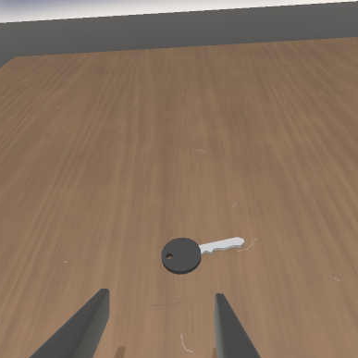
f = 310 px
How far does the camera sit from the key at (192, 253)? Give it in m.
Close to 0.188m.
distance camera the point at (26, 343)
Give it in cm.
Its depth is about 15.9cm.
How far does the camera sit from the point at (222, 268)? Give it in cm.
I'd estimate 18.2cm.
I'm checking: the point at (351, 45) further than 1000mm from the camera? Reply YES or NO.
NO
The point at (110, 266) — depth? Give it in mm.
Depth: 189mm.
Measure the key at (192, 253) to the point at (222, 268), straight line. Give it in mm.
They're about 20mm apart.
